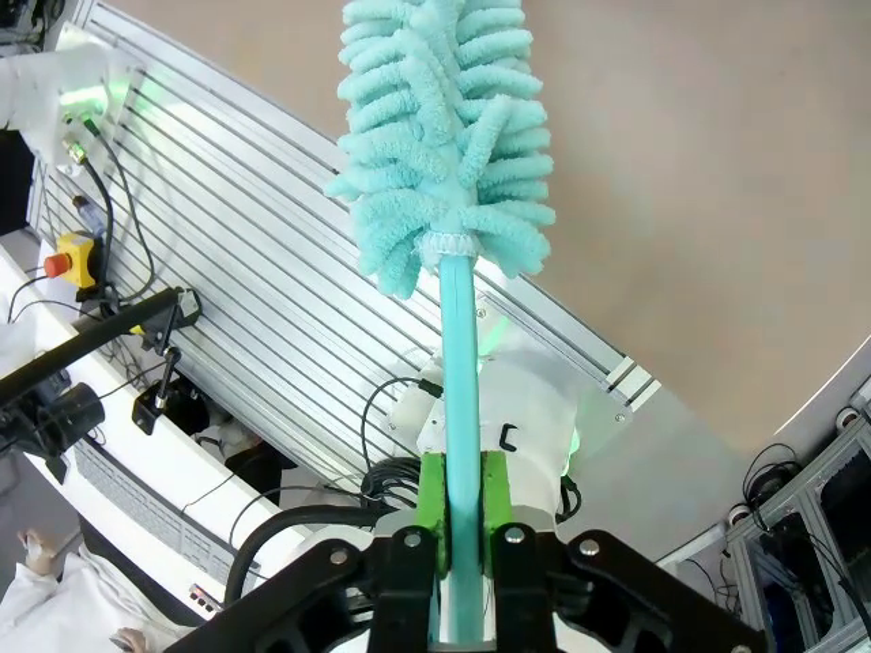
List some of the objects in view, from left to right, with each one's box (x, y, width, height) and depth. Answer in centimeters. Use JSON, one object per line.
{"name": "clear plastic bottle", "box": [72, 196, 34, 42], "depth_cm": 65.8}
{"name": "gray keyboard", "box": [73, 438, 162, 147], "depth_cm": 76.0}

